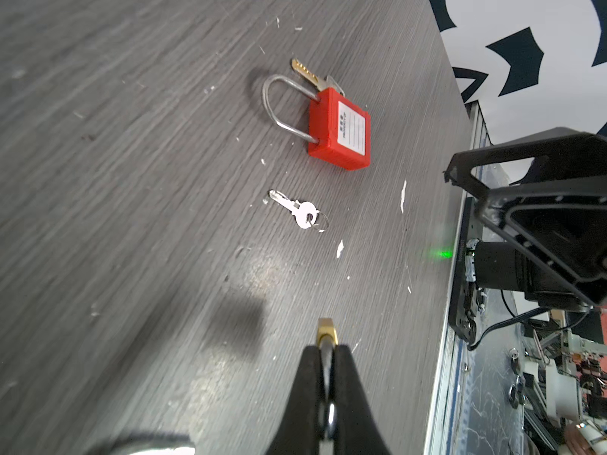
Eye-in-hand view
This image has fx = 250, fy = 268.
the surface at <263, 393> z-depth (centimetres): 14.1
distance from camera to the surface at <192, 277> (centimetres): 12.0
less depth (the surface at <220, 328> vs the surface at <408, 157>): surface at <220, 328>
the surface at <448, 332> distance from lens (centimetres): 31.5
spatial distance the surface at <215, 200> to the surface at <448, 332> (centimetres): 32.6
sensor-to-surface at <215, 200> distance (centimetres): 12.8
distance from camera to the surface at <360, 194> (centimetres): 20.7
